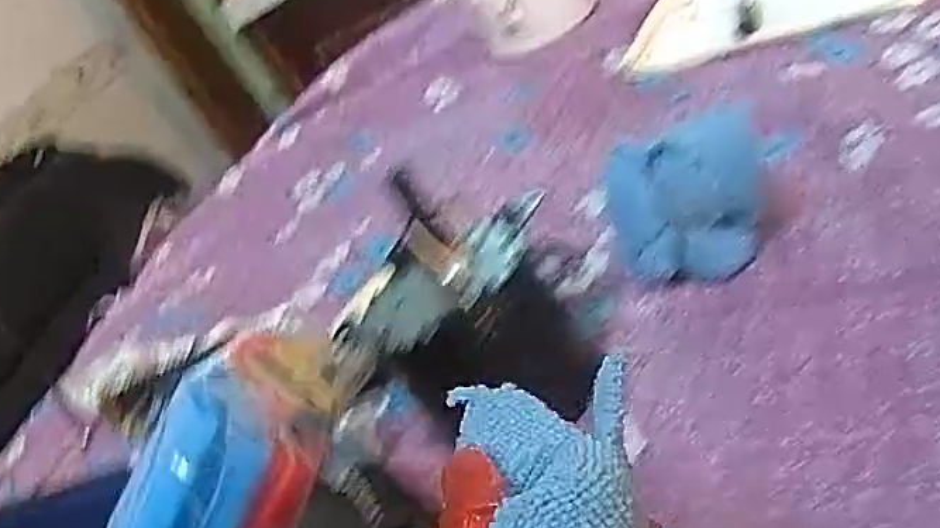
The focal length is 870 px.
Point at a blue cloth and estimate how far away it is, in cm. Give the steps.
Pixel: (687, 192)
Endpoints: (606, 198), (763, 193)
Size in pixels = sqrt((763 - 606)**2 + (198 - 193)**2) = 157 px
Physical size ~ 5.2 cm
Depth = focal length * physical size / size in pixels = 870 * 5.2 / 157 = 28.8 cm
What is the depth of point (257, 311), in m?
0.48
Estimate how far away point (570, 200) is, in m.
0.38
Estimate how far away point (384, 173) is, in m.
0.56
